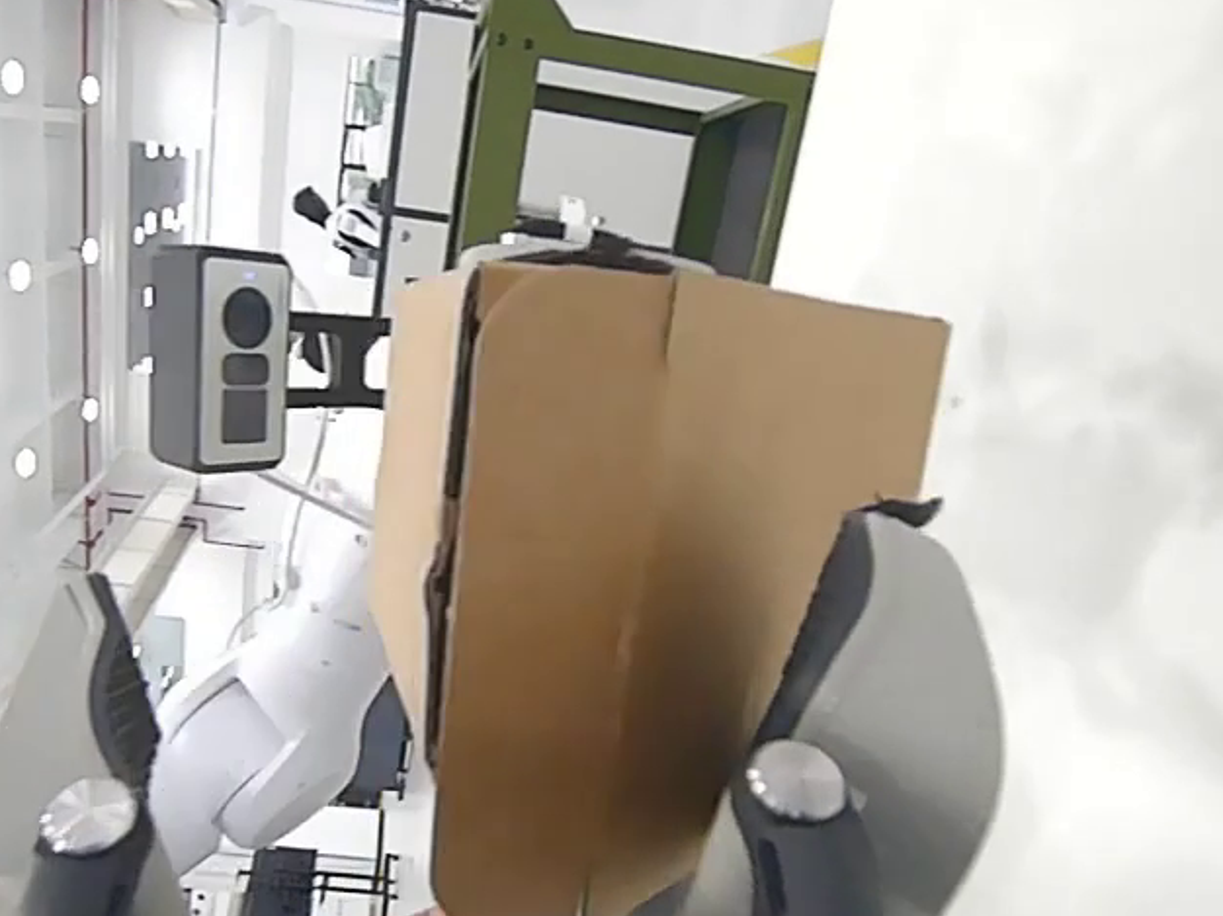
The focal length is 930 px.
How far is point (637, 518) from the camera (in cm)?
12.8
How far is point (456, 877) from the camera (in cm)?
13.8
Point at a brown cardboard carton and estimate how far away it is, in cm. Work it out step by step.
Position in the image: (626, 471)
Endpoints: (616, 914), (675, 272)
Apparent span = sqrt((675 - 616)^2 + (914 - 272)^2) = 645 px
Real span: about 9.5 cm
Depth = focal length * real span / apparent span = 930 * 9.5 / 645 = 13.7 cm
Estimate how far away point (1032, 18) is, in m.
0.34
